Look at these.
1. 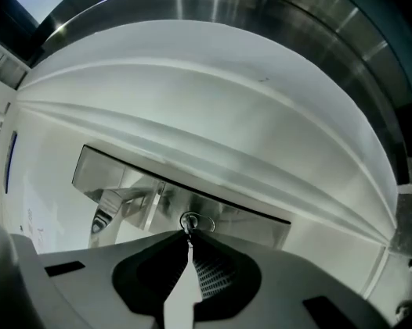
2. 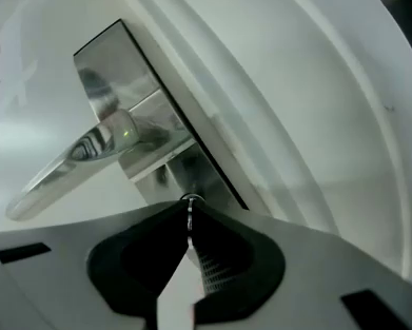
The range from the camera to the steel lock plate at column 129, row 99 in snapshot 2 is 12.0 cm.
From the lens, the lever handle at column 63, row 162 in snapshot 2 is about 6.5 cm away.
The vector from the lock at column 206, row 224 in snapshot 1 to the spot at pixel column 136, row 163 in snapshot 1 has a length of 11.3 cm.
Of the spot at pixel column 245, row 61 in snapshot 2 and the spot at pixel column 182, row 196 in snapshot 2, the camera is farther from the spot at pixel column 182, row 196 in snapshot 2.
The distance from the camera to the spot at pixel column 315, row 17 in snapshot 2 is 6.8 cm.
